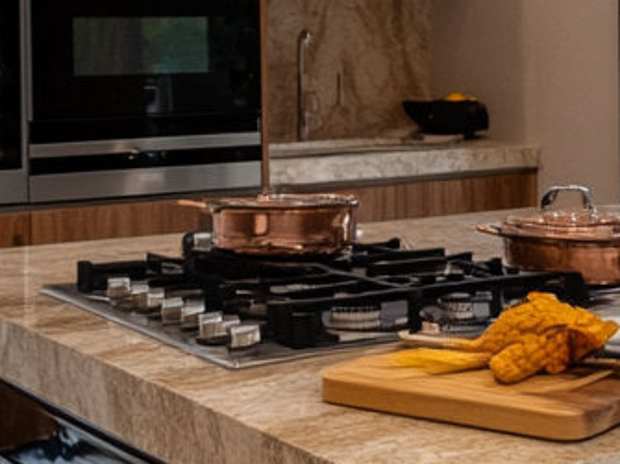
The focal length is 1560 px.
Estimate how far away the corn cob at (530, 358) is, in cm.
152.2
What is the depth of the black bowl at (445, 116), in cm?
500.8
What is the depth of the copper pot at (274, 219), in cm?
210.2
